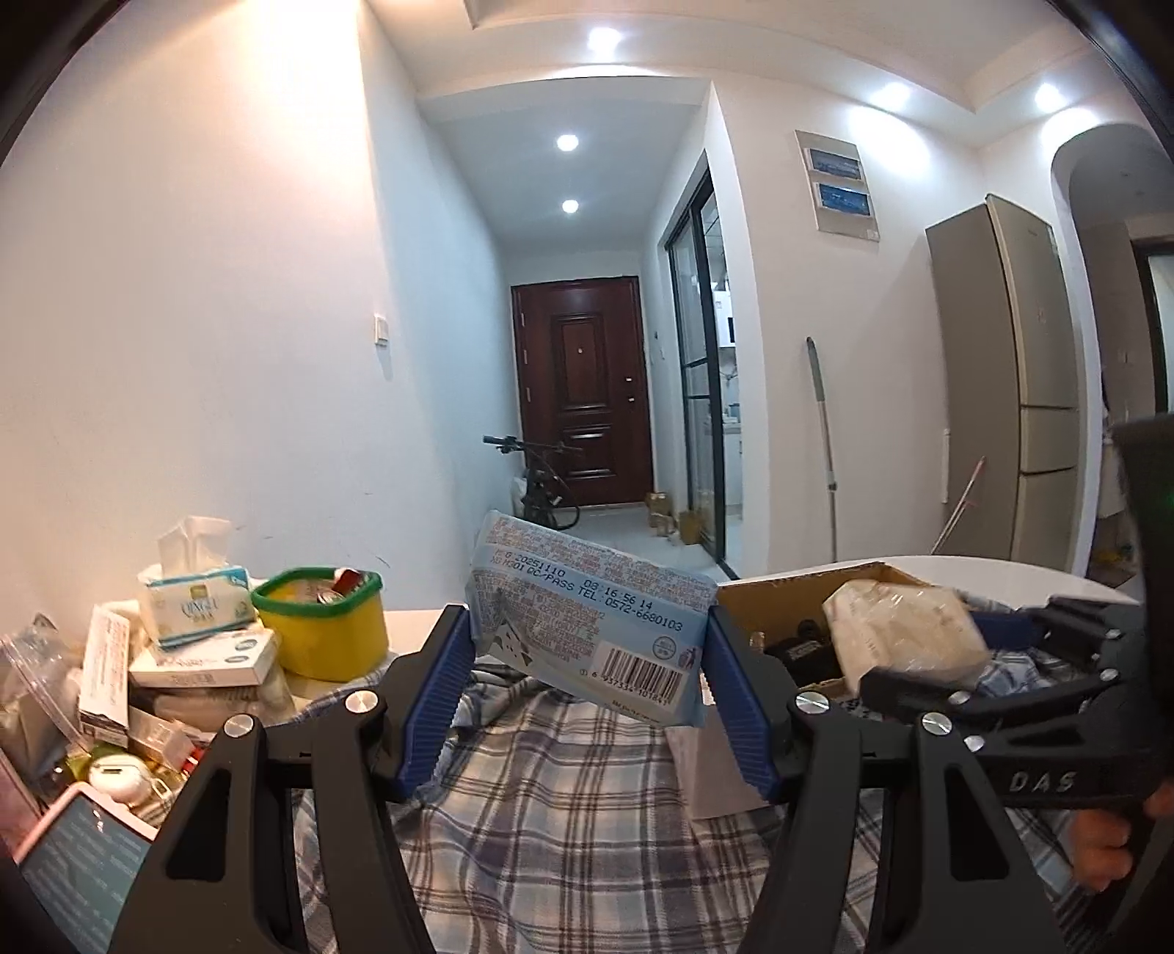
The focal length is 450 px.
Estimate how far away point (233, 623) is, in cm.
34.5
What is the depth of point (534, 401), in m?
4.124
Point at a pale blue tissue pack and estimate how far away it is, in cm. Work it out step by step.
Pixel: (587, 632)
Endpoints: (568, 692), (613, 551)
Apparent size = √((613 − 568)² + (692 − 551)²) = 148 px
Real size ≈ 3.8 cm
Distance from the camera = focal length × real size ÷ apparent size = 450 × 3.8 ÷ 148 = 11.6 cm
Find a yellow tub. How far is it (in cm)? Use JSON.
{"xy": [323, 624], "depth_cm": 35.0}
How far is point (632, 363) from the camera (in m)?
4.066
